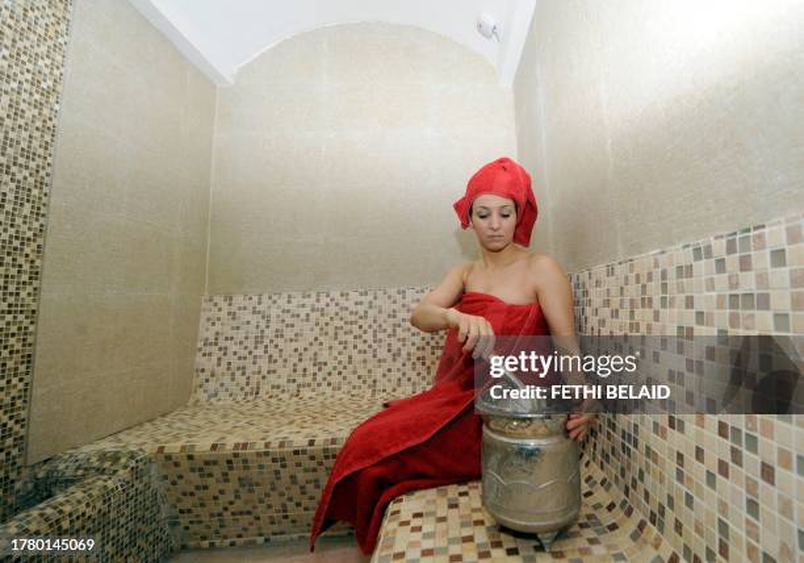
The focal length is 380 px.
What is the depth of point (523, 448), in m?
0.69
